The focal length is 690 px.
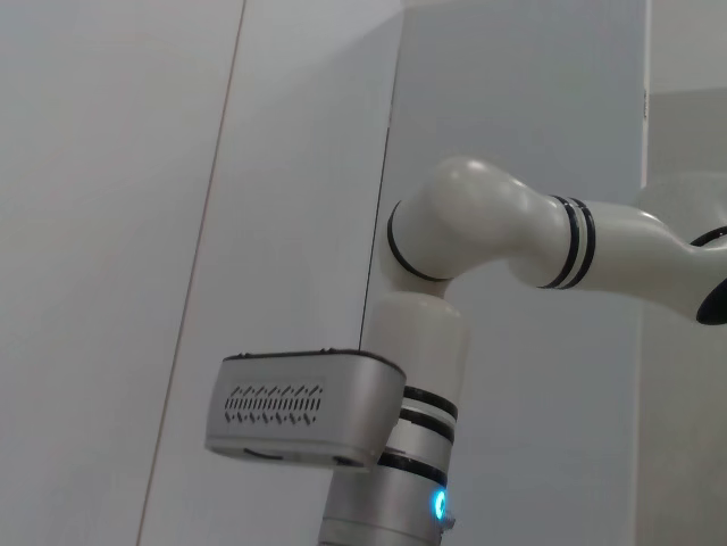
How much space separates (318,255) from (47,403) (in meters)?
0.437

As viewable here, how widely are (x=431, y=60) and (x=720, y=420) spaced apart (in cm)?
131.7

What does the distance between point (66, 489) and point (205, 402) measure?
176 millimetres

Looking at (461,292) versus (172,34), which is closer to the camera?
(172,34)

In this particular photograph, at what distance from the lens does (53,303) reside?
0.576 metres

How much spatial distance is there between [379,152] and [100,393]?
62.7 cm

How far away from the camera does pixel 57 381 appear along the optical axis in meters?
0.579

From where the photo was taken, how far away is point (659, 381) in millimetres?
1916

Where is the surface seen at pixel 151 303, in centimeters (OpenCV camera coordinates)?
(-19.7, 2.6, 66.9)

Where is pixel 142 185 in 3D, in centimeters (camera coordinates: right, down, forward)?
(-20.2, -8.6, 65.9)

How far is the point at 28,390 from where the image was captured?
556 mm

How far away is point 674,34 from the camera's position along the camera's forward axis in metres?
2.066

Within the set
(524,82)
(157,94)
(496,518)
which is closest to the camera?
(157,94)

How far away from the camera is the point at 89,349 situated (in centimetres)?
60.6

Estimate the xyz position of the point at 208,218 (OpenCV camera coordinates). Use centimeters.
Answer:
(-15.8, -6.2, 74.0)

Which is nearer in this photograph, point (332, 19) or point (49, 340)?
point (49, 340)

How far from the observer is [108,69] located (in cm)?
62.4

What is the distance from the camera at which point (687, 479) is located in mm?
1837

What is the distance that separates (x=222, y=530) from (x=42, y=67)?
19.60 inches

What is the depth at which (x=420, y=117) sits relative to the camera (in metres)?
1.110

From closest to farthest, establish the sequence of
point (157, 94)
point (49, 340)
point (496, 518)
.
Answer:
point (49, 340) → point (157, 94) → point (496, 518)

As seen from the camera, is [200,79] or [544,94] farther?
[544,94]

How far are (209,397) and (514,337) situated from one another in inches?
17.16
